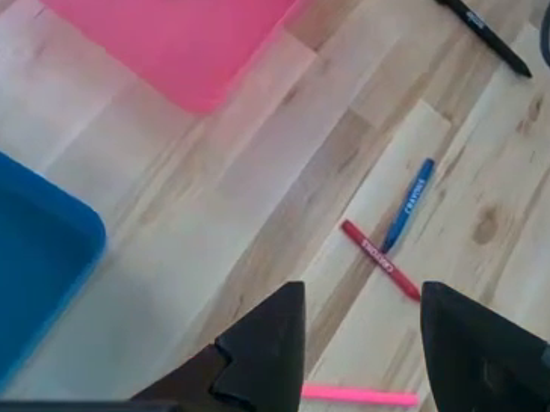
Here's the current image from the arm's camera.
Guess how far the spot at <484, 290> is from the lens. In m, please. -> 0.384 m
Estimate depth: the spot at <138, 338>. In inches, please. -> 12.8 in
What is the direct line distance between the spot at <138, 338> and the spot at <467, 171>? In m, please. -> 0.287 m
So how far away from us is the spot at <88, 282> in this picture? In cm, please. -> 32.6 cm
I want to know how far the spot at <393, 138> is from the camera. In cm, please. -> 39.2 cm
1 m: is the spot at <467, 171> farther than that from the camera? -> no
